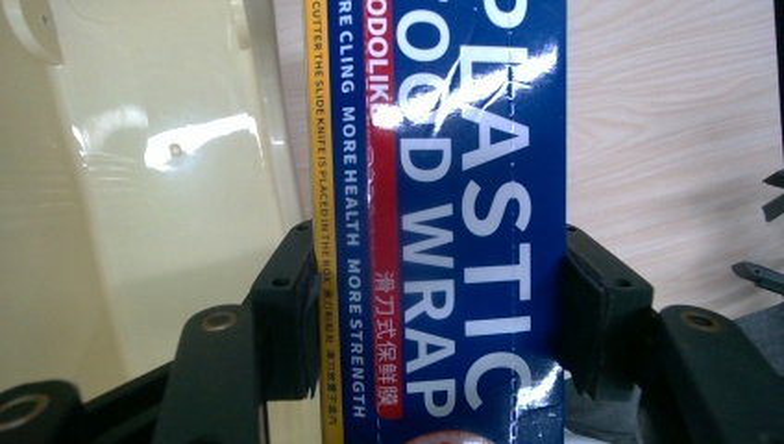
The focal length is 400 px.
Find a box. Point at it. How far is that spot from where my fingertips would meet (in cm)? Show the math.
Where the fingertips would meet: pixel (426, 248), depth ≈ 11.4 cm
Box: pixel (437, 74), depth ≈ 7.9 cm
Ahead = object depth − fingertip depth = 7.9 − 11.4 = -3.5 cm
Right of the fingertips ≈ -0.1 cm
Down from the fingertips ≈ -3.7 cm
Distance = √(ahead² + right² + down²) = √((-3.5)² + (-0.1)² + (-3.7)²) = 5.1 cm
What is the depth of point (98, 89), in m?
0.295
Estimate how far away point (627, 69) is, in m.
0.403
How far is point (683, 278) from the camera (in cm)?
44.7
